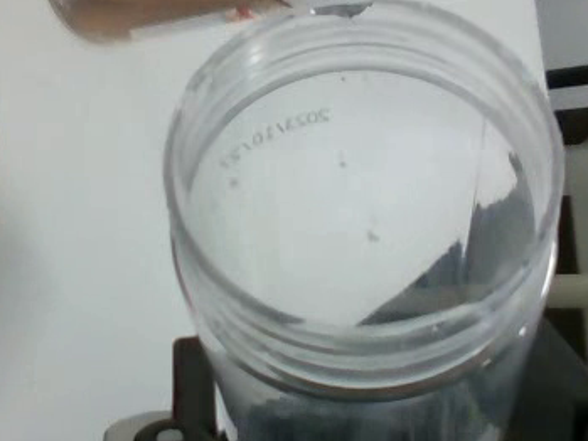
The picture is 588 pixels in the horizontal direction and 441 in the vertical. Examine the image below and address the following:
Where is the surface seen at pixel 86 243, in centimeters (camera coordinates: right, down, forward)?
(-8.7, 0.9, 42.1)

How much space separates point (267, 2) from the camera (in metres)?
0.367

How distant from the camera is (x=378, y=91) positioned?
0.181 meters

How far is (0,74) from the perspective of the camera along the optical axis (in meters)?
0.388

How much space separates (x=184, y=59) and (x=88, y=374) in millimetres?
154

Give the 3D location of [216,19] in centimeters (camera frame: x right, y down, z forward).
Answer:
(-2.9, -7.6, 38.6)

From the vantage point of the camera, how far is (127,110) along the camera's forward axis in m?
0.443

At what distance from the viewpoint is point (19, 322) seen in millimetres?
390

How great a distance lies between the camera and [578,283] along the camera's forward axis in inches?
47.07

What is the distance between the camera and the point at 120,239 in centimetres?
43.7

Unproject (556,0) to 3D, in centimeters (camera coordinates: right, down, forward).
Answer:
(26.3, -22.2, 107.5)

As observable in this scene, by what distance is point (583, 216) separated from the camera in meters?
1.230

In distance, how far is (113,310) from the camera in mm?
432

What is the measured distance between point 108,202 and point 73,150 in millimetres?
29

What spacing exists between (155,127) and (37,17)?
0.253 feet

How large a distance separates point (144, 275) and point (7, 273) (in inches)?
2.98
